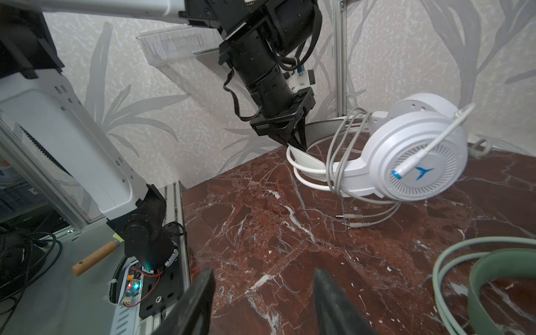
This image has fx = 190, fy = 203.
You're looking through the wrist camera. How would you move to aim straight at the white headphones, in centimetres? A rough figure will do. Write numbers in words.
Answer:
right by fourteen centimetres, up by one centimetre
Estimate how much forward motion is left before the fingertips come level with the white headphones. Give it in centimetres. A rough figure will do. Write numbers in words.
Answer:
ten centimetres
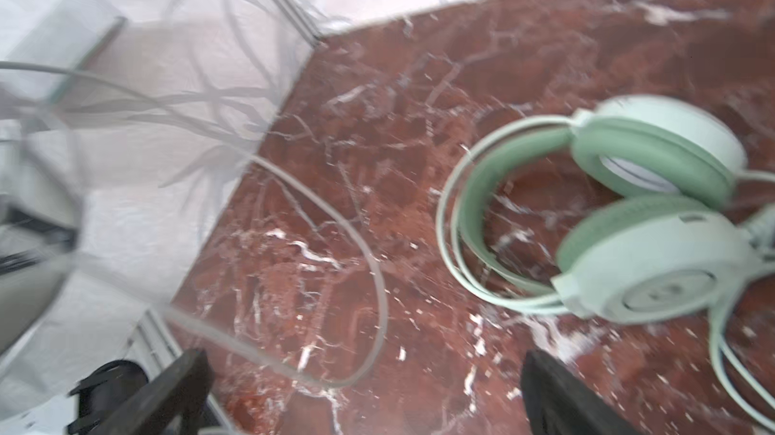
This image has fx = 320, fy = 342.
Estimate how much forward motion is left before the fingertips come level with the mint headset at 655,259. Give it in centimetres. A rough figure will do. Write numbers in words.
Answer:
nine centimetres
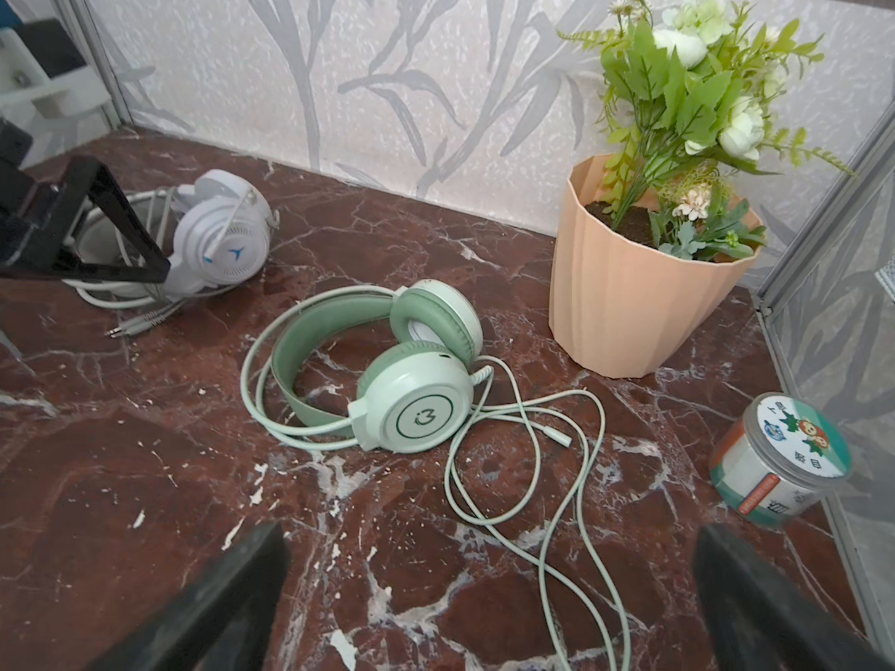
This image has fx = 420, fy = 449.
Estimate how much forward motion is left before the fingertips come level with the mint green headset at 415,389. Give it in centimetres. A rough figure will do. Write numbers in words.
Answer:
twenty-one centimetres
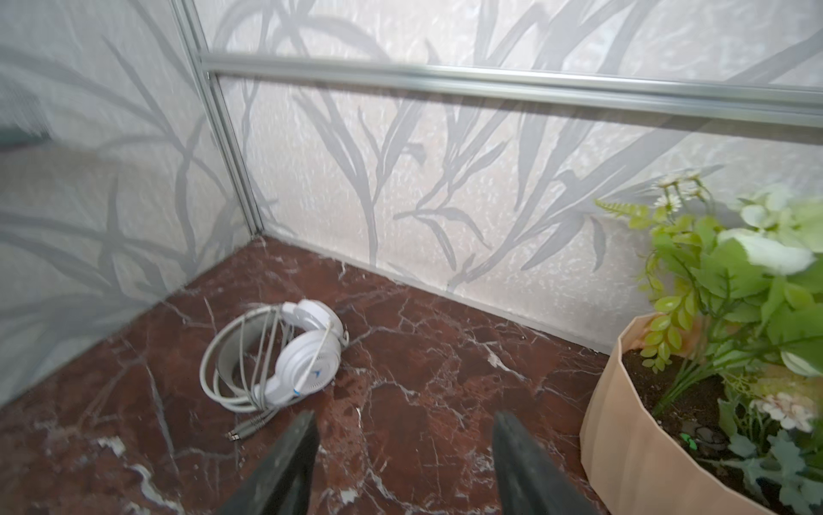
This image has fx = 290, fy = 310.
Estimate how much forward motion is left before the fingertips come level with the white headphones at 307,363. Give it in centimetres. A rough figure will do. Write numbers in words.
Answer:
twenty-four centimetres
